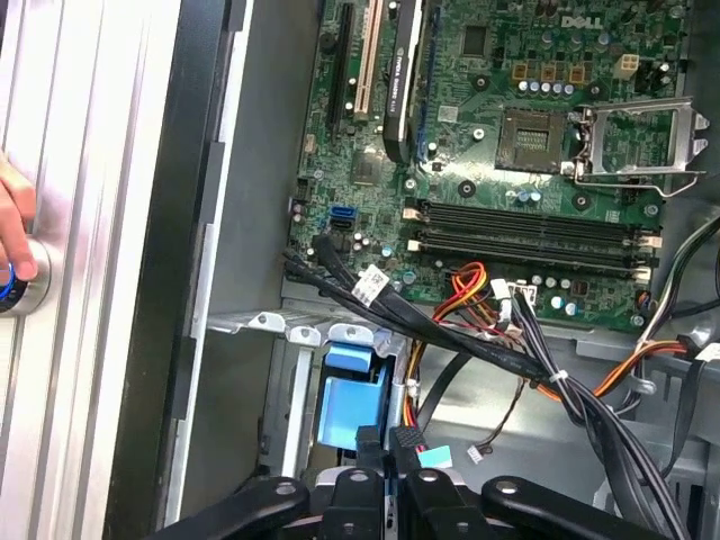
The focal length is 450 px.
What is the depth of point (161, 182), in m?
0.170
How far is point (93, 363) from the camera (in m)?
0.368
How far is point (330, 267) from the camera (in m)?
0.261
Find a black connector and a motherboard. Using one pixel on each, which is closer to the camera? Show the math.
Black connector: at (327, 254), depth: about 26.3 cm
Motherboard: at (506, 135), depth: about 30.3 cm
Depths: 26.3 < 30.3
Answer: black connector
